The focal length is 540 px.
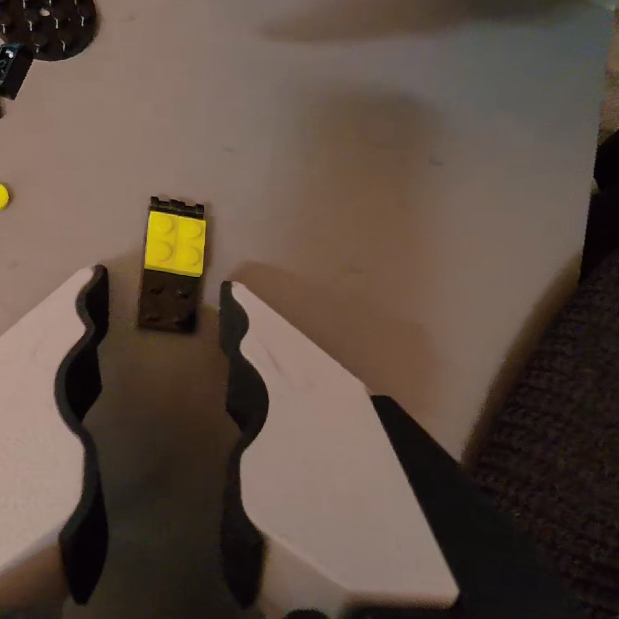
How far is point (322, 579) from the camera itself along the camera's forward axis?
6.6 cm

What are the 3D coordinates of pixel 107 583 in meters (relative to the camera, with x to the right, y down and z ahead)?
(-0.050, 0.069, 0.124)

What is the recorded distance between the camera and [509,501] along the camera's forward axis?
0.166 meters

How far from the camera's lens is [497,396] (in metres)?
0.194

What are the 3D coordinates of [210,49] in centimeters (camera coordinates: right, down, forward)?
(-3.5, -8.5, 18.1)

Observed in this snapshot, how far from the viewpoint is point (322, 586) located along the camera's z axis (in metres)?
0.066

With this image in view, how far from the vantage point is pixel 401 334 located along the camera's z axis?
0.603 feet

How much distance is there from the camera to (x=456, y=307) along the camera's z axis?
0.643 feet

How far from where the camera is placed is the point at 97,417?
134 mm

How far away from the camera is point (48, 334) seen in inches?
3.86

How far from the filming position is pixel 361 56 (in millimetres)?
209

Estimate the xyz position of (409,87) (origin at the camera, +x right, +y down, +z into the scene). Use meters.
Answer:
(0.031, -0.079, 0.214)
